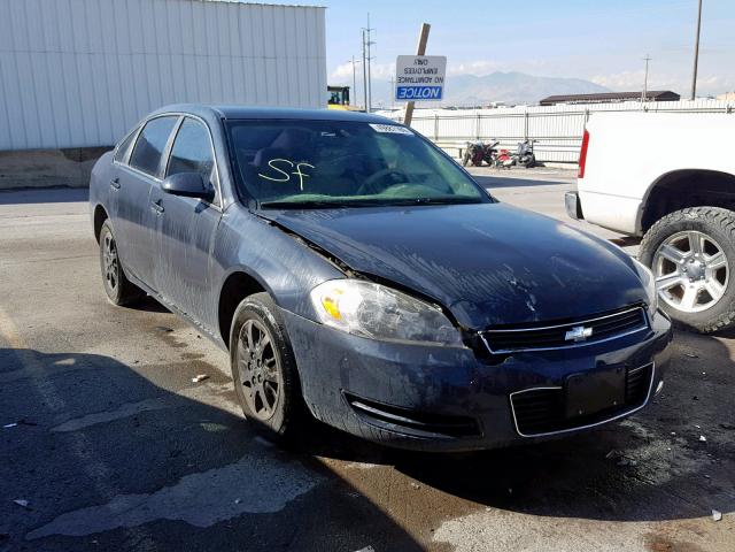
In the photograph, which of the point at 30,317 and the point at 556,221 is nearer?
the point at 556,221

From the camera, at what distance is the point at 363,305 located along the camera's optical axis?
2.90m

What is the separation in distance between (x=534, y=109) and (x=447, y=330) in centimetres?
3069

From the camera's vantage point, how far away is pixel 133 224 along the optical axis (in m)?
5.10

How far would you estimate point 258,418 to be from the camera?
3527 mm

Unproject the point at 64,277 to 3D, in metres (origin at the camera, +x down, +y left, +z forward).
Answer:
(0.02, 3.14, 7.34)

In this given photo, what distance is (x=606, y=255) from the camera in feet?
11.4

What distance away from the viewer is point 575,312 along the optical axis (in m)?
2.93

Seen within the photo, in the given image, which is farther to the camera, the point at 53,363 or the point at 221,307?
the point at 53,363

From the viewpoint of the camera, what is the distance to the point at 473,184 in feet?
15.1

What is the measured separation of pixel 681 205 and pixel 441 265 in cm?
378

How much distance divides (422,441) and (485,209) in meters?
1.67

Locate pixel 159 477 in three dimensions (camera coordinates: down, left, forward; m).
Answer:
(0.91, 0.94, 3.19)

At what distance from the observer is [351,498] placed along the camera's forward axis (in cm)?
305

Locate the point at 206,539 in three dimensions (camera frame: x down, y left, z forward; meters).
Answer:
(1.02, 0.62, 2.74)

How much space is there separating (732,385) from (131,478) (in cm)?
356

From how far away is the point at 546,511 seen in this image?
9.79ft

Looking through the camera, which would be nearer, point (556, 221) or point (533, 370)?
point (533, 370)

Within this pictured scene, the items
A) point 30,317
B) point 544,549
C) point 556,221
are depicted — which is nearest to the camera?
point 544,549

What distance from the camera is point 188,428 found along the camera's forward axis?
3.71m

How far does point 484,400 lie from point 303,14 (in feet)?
70.4

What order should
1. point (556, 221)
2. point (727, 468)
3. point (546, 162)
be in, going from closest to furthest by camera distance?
point (727, 468), point (556, 221), point (546, 162)

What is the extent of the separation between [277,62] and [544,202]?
11.2 meters
